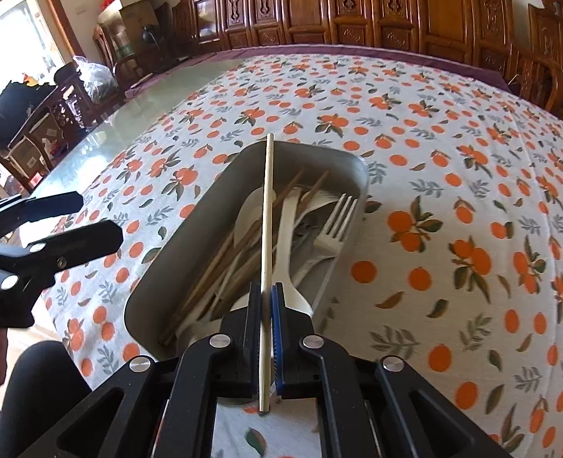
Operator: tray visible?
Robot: Yes.
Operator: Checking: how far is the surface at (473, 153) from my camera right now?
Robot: About 10.3 inches.
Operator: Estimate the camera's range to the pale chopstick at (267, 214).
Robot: About 6.1 inches.
